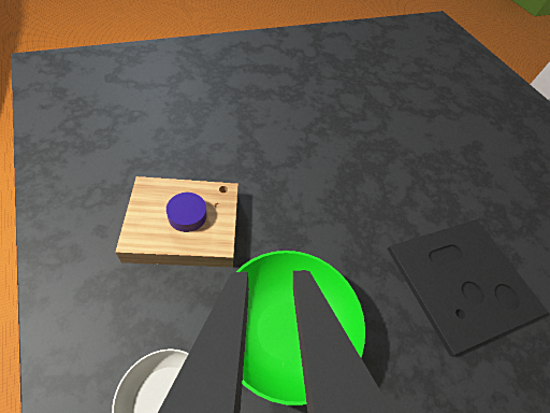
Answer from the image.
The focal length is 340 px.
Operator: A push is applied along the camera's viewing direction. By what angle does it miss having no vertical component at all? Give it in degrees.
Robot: 55°
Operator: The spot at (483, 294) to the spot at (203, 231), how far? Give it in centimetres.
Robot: 39.8 cm
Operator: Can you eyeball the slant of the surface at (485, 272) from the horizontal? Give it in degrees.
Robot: 0°
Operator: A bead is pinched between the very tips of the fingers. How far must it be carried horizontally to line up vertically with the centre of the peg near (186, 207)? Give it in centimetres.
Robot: 22.6 cm
